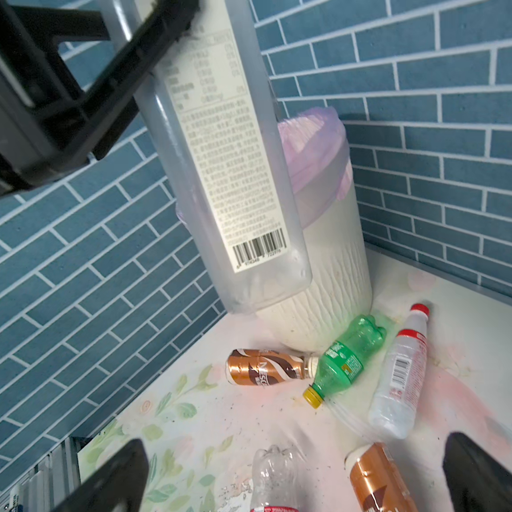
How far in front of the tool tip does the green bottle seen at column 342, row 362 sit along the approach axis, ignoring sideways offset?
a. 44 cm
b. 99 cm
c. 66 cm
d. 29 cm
d
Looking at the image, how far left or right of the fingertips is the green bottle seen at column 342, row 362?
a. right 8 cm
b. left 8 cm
a
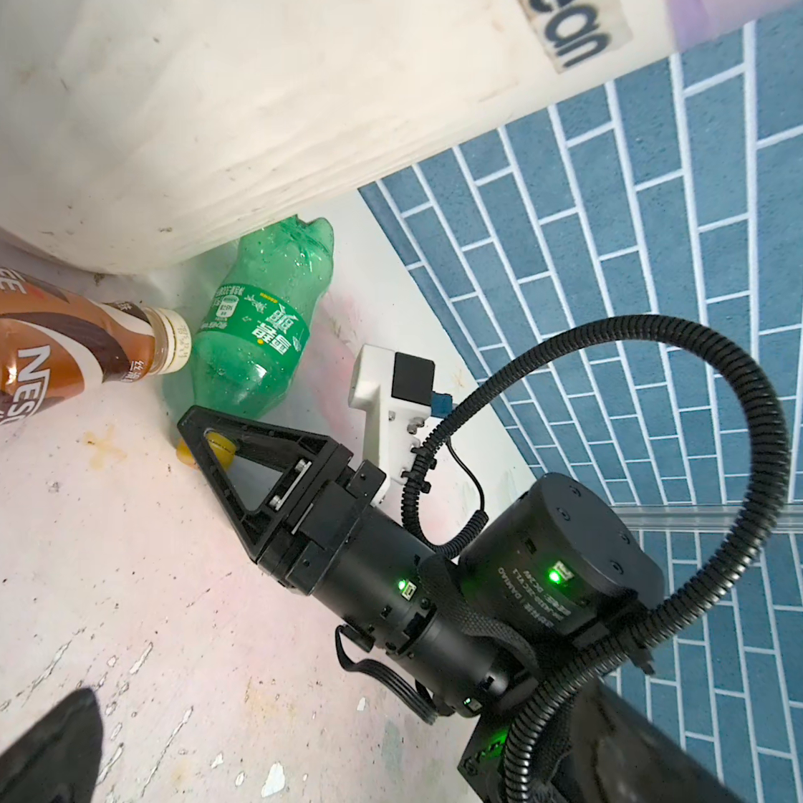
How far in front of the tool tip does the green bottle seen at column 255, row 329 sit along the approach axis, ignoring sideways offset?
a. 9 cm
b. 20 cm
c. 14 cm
b
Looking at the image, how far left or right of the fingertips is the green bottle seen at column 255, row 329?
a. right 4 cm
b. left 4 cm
b
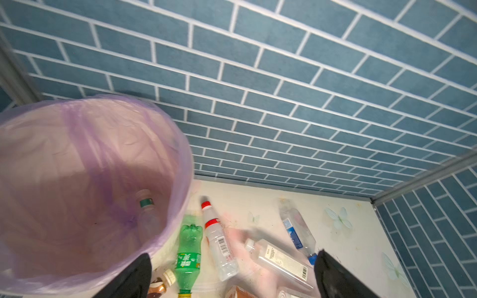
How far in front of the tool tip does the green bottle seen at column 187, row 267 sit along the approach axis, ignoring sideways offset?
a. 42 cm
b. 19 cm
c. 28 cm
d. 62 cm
b
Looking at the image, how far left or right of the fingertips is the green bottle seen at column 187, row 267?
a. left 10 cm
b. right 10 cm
a
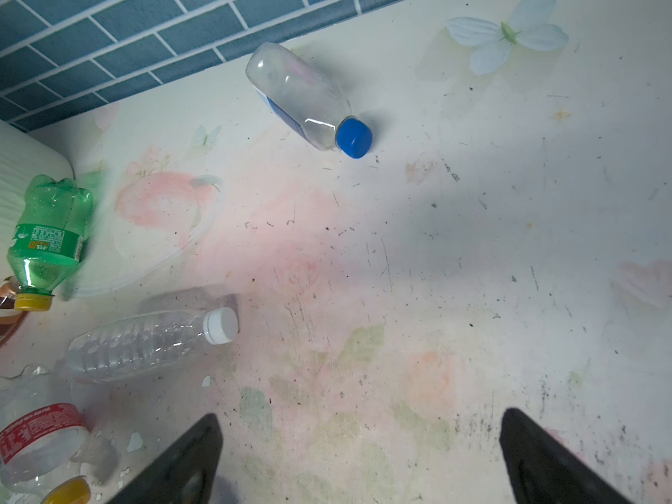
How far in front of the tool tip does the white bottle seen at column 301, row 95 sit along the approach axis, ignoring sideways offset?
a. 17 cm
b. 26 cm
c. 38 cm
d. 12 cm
b
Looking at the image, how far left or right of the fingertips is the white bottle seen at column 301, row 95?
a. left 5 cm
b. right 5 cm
a
